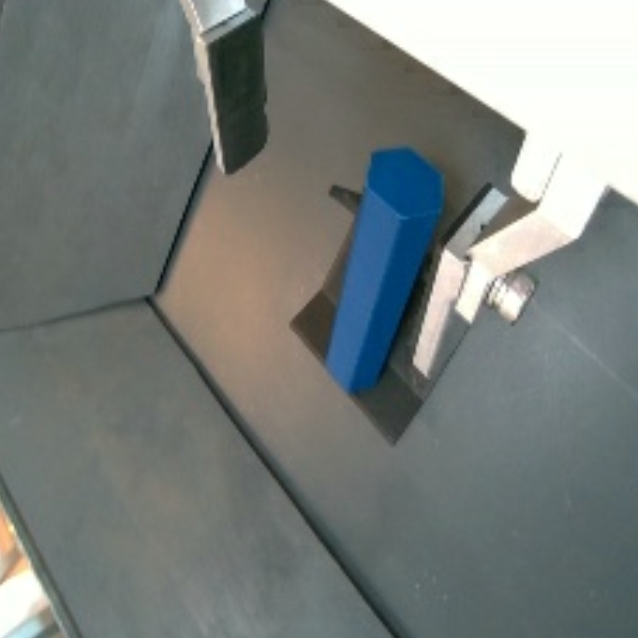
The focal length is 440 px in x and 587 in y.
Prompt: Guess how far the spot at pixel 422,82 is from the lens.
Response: 36.1 cm.

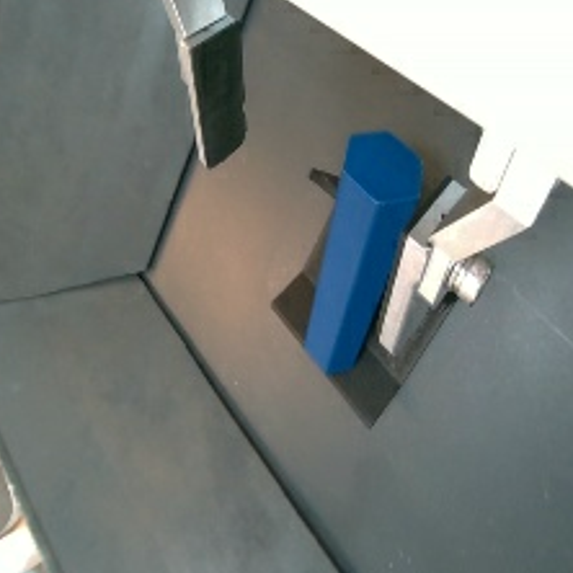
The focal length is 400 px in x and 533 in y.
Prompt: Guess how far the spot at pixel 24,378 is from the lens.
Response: 45.6 cm.

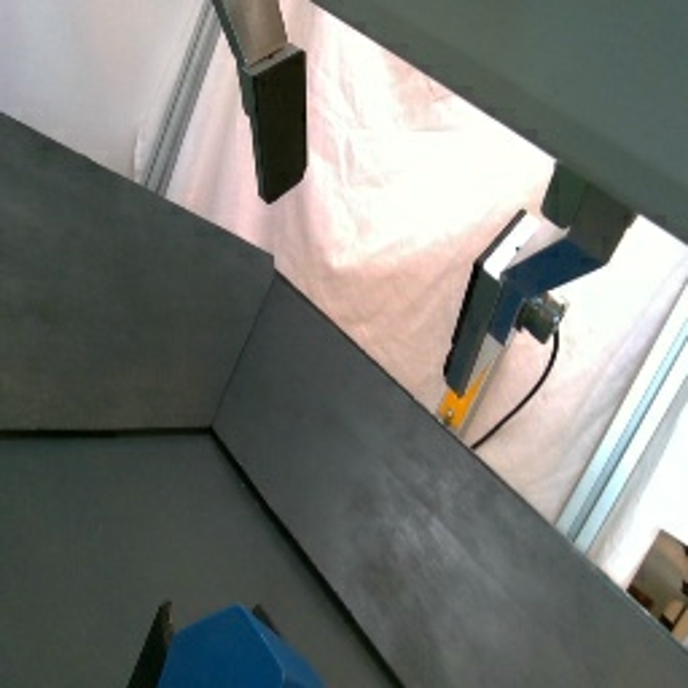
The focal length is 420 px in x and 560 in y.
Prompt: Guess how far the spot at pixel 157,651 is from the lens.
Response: 20.6 cm.

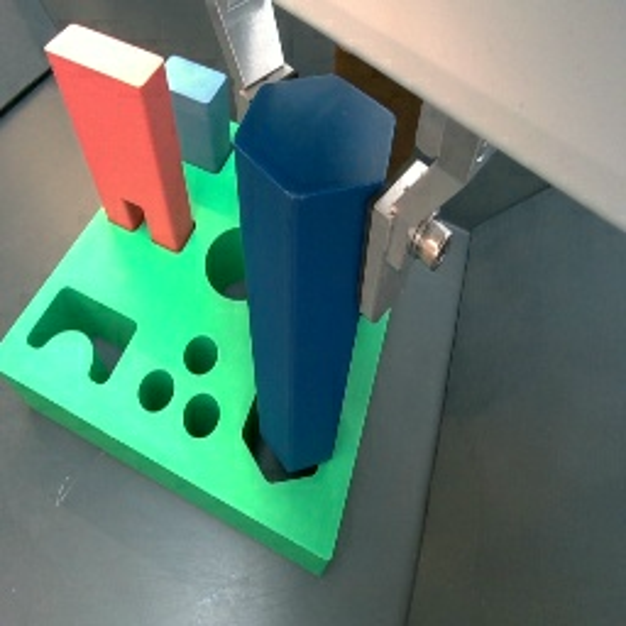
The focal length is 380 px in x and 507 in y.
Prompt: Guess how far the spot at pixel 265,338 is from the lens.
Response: 16.8 cm.

